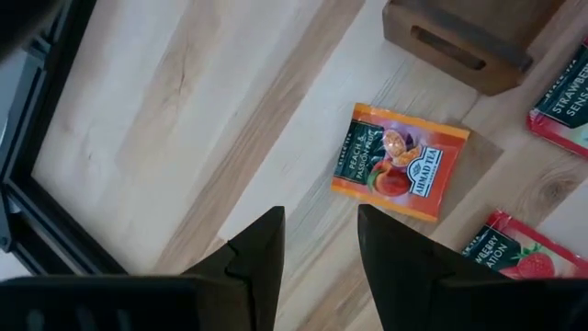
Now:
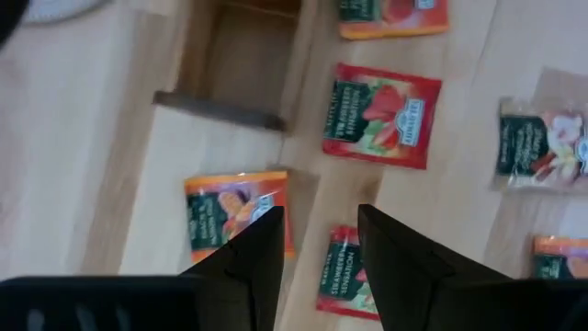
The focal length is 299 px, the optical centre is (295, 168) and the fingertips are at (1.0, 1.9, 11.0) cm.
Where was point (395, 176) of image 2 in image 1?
out of view
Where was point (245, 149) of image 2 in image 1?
[432, 94]
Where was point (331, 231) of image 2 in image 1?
[492, 213]
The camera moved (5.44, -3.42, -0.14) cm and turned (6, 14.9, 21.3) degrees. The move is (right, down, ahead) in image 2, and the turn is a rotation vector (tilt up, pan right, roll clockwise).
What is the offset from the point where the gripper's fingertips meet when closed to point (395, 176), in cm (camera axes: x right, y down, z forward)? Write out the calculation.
Match in image 1: out of view, so can't triangulate
Estimated depth ≈ 21.7 cm
Right of the camera = (x - centre x) × depth / focal length = (395 - 295) × 21.7 / 299 = 7.3 cm
Down from the camera = (y - centre y) × depth / focal length = (176 - 168) × 21.7 / 299 = 0.6 cm
From the fingertips = (right, down, depth) - fingertips = (7.3, 0.6, 21.7) - (1.0, 1.9, 11.0) = (6.3, -1.3, 10.7) cm
Between the fingers? no
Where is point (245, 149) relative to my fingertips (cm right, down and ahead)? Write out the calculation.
Match in image 1: (432, 94)
Lens distortion: small
Corrected for the turn = (432, 94) rotated by (-6, -14.9, -21.3) degrees = (319, 103)
Shift in x = 319 - 245 = 74 px
Pixels from centre = 319 - 295 = 24 px
Depth = (focal length × move right - pixels from centre × move ahead) / shift = (299 × 5.44 - 24 × (-0.14)) / 74 = (1626.56 - (-3.36)) / 74 = 1629.92 / 74 = 22.0 cm
Right of the camera = (x - centre x) × depth / focal length = (245 - 295) × 22.0 / 299 = -3.7 cm
Down from the camera = (y - centre y) × depth / focal length = (149 - 168) × 22.0 / 299 = -1.4 cm
From the fingertips = (right, down, depth) - fingertips = (-3.7, -1.4, 22.0) - (1.0, 1.9, 11.0) = (-4.7, -3.3, 11.0) cm
Between the fingers? no
